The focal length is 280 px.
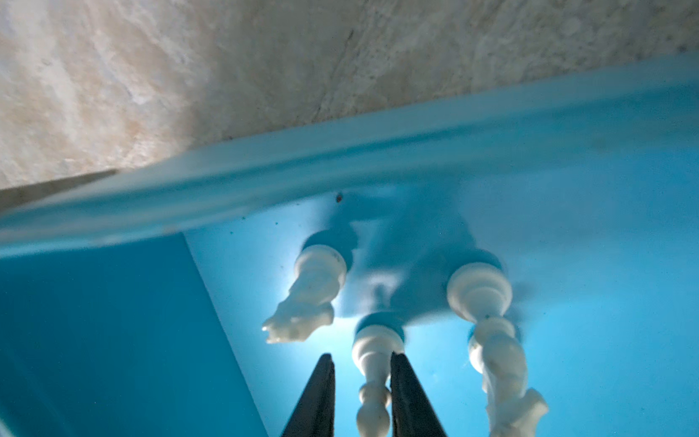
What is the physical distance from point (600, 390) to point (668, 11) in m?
0.113

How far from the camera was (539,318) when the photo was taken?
9.5 centimetres

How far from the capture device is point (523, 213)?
83 millimetres

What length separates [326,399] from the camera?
0.077 metres

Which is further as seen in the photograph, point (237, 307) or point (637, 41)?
point (237, 307)

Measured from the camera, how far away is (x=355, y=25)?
2.95 inches

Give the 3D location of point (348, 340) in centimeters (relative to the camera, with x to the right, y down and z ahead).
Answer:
(0.0, 4.4, 11.2)

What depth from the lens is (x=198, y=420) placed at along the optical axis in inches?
4.01

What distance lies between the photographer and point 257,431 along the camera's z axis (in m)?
0.133

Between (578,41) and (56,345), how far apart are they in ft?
0.455

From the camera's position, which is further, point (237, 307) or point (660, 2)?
point (237, 307)

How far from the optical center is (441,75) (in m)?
0.076

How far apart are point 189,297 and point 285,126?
2.59 inches

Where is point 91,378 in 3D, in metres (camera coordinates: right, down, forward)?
(-0.061, 0.035, 0.071)

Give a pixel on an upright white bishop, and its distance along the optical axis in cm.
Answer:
(372, 395), 8.8 cm

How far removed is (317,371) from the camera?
3.38 inches

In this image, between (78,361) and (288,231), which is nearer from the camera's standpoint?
(78,361)
